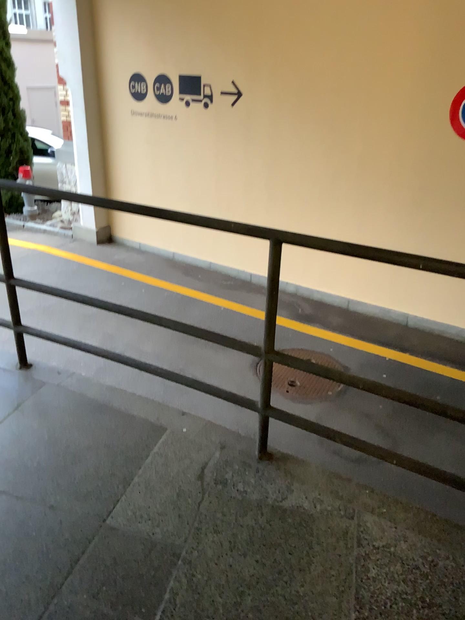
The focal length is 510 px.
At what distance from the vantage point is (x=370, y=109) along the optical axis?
476 cm

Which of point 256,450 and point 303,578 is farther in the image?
point 256,450

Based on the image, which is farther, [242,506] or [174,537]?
[242,506]

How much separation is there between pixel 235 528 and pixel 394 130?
4.01 meters

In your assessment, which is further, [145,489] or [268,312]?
[145,489]

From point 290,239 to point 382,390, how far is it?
58 cm

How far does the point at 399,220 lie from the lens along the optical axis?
4918 millimetres

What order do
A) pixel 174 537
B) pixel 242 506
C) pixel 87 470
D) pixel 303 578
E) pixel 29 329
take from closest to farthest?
pixel 303 578 → pixel 174 537 → pixel 242 506 → pixel 87 470 → pixel 29 329

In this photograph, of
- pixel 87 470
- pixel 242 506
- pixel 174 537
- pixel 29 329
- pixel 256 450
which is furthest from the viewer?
pixel 29 329

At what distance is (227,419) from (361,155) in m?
2.96

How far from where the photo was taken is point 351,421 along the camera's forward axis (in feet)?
12.1

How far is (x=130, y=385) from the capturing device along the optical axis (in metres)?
3.78

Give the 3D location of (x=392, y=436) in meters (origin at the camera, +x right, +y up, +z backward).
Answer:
(1.10, -0.91, -3.50)

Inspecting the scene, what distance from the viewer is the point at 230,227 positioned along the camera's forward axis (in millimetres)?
1806

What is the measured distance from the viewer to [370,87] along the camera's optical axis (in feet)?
15.4

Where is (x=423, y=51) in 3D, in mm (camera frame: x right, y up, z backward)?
(1606, 2108, -4281)

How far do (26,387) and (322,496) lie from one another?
1469 mm

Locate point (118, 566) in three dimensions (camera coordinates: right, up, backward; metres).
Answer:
(-0.35, -0.81, -1.58)

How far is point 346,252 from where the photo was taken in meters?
1.56

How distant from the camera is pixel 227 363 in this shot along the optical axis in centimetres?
445

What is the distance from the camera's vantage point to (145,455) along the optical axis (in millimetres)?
2039

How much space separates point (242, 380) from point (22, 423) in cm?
225

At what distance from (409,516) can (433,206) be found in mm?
3526
